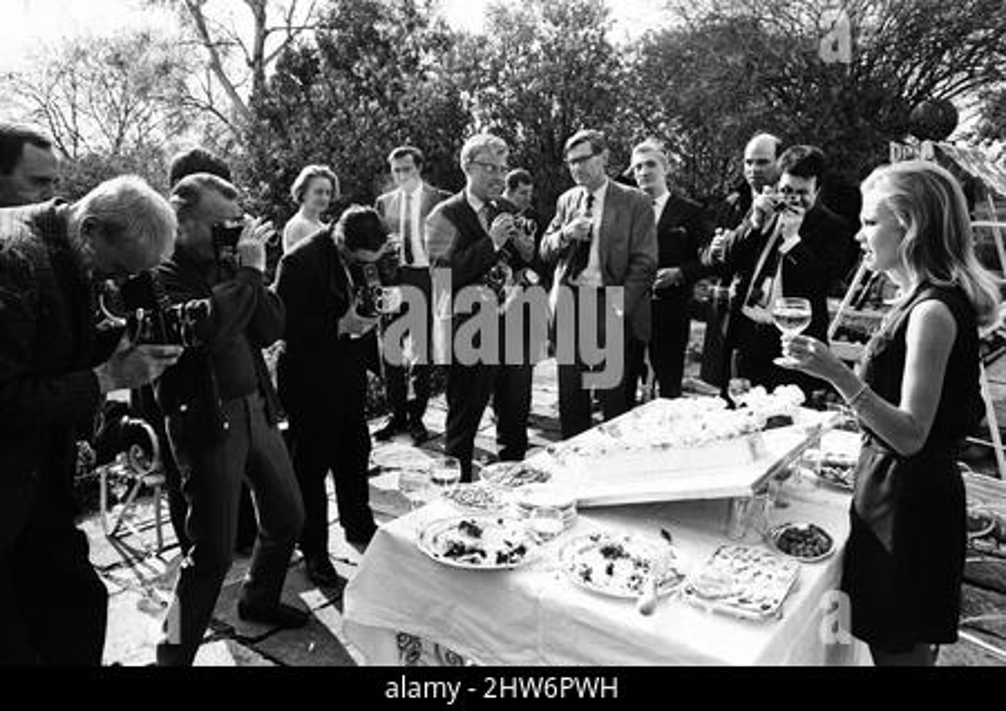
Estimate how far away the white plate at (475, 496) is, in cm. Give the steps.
Edge pixels: (442, 494), (506, 498)
True size ≈ 20.1 cm
Size in pixels = √((506 - 442)² + (498 - 494)²) = 64 px
Focal length ≈ 770 px
Depth = focal length · true size / size in pixels = 770 · 20.1 / 64 = 241.8 cm
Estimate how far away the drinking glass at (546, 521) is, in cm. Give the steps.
Edge pixels: (529, 520), (568, 520)
True size ≈ 11.2 cm
Size in pixels = 568 - 529 = 39 px
Depth = focal length · true size / size in pixels = 770 · 11.2 / 39 = 221.1 cm
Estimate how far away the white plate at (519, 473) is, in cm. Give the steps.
Edge pixels: (480, 476), (550, 473)
True size ≈ 23.4 cm
Size in pixels = √((550 - 480)² + (476 - 473)²) = 70 px
Depth = focal length · true size / size in pixels = 770 · 23.4 / 70 = 257.4 cm
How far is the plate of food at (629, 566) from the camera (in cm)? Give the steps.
Edge pixels: (558, 567), (685, 572)
True size ≈ 32.3 cm
Size in pixels = √((685 - 558)² + (572 - 567)²) = 127 px
Depth = focal length · true size / size in pixels = 770 · 32.3 / 127 = 195.8 cm
